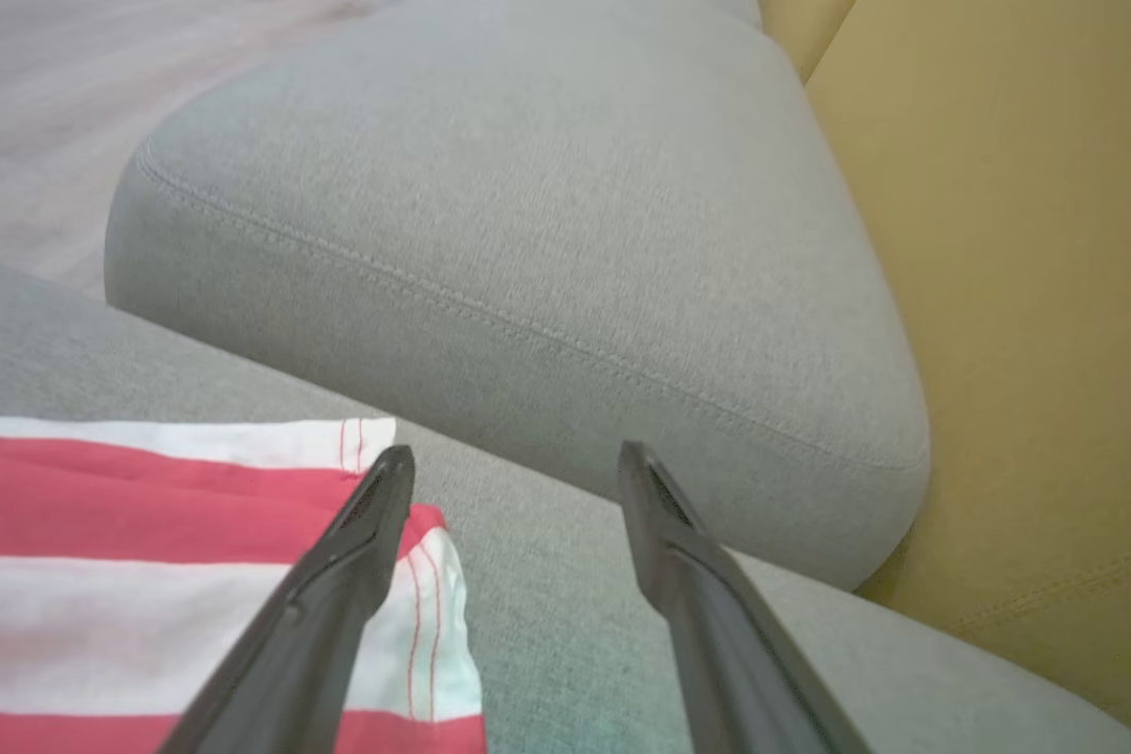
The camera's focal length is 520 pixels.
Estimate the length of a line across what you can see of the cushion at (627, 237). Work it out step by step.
True size ≈ 49.7 cm
Edges: (229, 82), (908, 346)
Size in the image = √((908 - 229)² + (346 - 82)²) = 729 px
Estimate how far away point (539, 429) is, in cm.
29.6
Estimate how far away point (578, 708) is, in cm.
13.1
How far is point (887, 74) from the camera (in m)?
0.659
